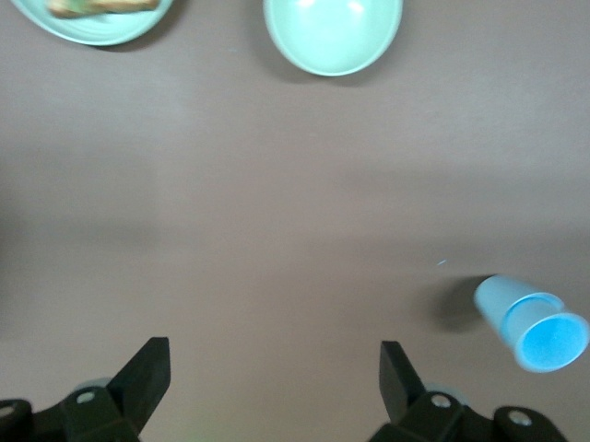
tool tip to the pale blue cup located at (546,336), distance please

40 cm

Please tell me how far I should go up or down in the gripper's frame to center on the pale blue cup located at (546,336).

9 cm down

